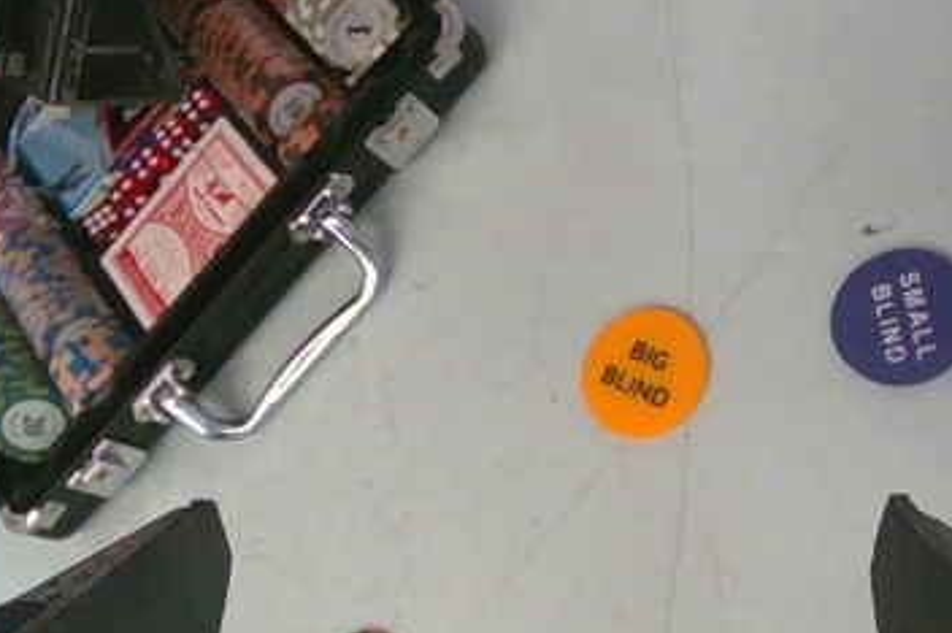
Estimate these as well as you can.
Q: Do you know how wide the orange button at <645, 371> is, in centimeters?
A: 4.8
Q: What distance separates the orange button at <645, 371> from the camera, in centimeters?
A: 42.7
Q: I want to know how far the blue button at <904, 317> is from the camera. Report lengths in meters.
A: 0.388
